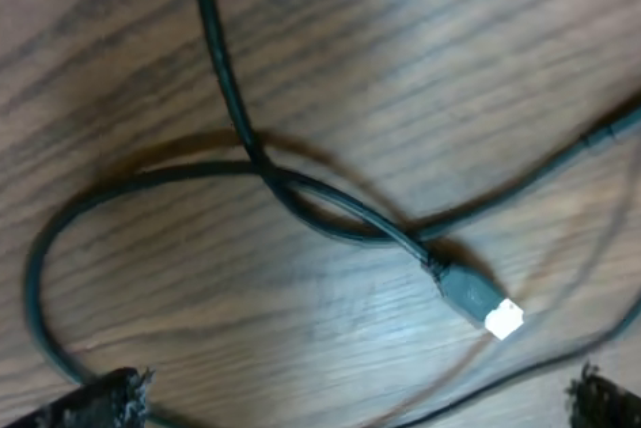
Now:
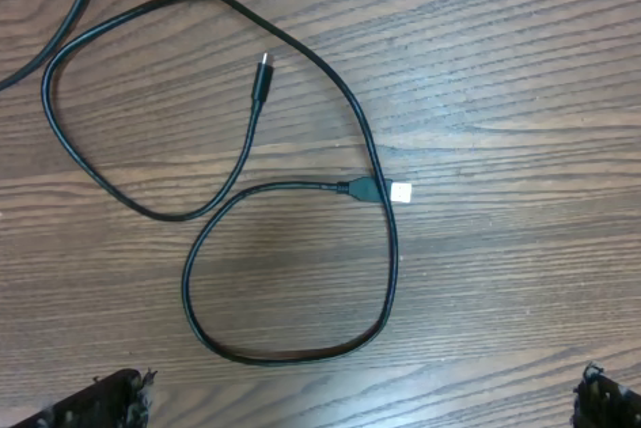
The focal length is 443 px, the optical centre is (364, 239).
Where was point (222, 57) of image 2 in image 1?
out of view
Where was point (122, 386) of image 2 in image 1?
on the gripper
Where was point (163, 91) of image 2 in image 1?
out of view
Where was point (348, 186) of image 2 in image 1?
hidden
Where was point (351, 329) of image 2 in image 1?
out of view
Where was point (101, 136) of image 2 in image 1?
out of view
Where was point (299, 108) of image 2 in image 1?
out of view
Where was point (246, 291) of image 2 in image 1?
out of view
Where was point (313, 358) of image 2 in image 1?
out of view
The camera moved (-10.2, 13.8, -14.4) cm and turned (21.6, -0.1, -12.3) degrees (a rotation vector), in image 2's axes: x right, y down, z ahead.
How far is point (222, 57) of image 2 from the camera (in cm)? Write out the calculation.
Match in image 1: out of view, so can't triangulate
Depth ≈ 28.3 cm
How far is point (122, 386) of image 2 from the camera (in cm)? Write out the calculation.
Match in image 1: it moves with the camera, so can't triangulate
Depth ≈ 8.7 cm
